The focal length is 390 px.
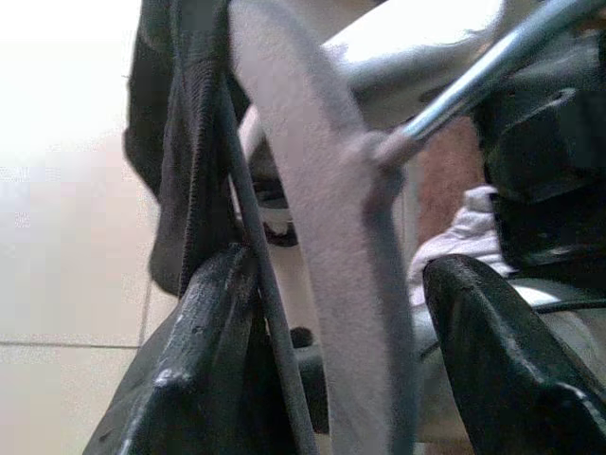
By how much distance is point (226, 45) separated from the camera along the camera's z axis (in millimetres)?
98

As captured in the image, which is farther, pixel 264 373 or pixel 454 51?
pixel 454 51

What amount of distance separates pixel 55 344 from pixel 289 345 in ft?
2.486

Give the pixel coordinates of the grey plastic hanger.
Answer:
(322, 238)

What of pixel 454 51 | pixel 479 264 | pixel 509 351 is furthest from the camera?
pixel 454 51

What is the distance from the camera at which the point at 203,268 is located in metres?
0.086

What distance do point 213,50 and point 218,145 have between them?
0.080ft

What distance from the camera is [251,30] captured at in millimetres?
90

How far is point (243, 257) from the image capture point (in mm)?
89

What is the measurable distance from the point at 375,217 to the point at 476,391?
38 mm

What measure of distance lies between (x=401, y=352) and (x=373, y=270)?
0.018 metres

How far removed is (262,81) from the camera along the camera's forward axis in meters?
0.088

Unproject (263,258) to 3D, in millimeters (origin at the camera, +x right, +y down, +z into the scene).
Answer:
(-10, 8, 95)

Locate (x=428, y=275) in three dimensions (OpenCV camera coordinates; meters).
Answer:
(0.031, 0.012, 0.095)

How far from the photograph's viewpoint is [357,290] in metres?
0.076

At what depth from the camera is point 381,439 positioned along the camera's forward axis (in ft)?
0.259

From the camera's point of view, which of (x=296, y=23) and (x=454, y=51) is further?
(x=454, y=51)

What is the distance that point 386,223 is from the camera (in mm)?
72
